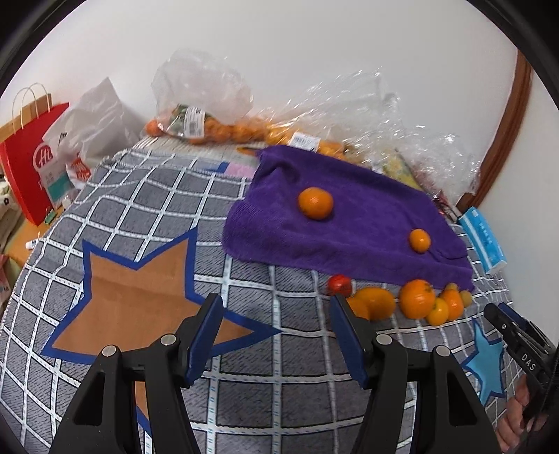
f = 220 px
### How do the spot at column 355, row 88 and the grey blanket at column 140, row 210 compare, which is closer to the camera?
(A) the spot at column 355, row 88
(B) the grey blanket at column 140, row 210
B

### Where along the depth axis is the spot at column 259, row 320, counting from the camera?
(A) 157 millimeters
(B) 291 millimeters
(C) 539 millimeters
A

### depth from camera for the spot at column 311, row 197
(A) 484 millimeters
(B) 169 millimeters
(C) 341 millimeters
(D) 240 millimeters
D

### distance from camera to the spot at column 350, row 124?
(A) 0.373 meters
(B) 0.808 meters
A

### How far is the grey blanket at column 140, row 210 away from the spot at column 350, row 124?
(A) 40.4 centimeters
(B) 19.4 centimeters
A

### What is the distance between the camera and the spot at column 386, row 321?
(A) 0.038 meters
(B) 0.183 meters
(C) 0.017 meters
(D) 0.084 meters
B

